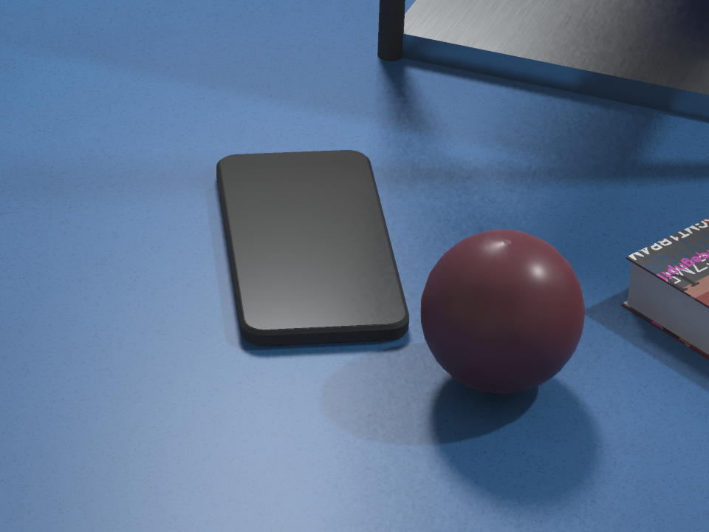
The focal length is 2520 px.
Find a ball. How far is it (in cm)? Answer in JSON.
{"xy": [502, 311], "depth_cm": 99.0}
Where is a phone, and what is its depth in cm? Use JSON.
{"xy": [309, 249], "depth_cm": 110.5}
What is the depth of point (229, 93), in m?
1.238
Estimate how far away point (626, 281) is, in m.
1.106
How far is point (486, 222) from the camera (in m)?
1.144
